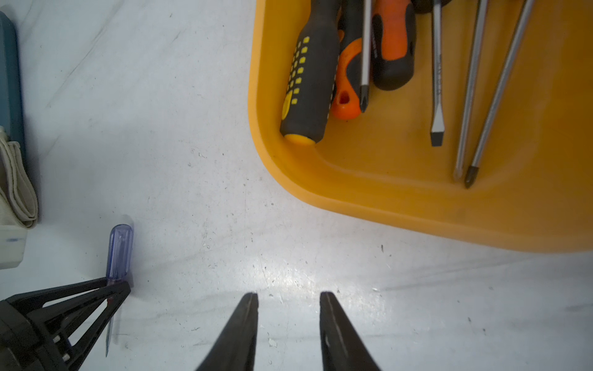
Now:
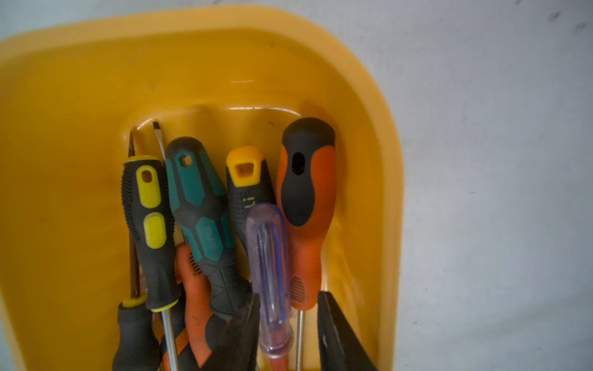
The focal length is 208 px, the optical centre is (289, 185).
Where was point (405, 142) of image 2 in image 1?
out of view
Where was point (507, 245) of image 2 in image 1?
out of view
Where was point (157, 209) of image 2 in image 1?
out of view
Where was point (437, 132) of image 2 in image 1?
out of view
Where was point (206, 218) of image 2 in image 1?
out of view
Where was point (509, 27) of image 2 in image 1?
out of view
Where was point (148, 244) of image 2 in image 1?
out of view
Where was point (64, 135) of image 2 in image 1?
out of view
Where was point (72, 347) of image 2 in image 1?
out of view
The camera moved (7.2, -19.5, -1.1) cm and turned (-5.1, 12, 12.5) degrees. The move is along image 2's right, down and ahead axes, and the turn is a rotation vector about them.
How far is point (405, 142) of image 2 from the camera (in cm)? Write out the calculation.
Match in image 1: out of view, so can't triangulate
Depth ≈ 11.8 cm
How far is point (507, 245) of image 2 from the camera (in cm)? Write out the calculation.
Match in image 1: out of view, so can't triangulate
Depth ≈ 12.2 cm
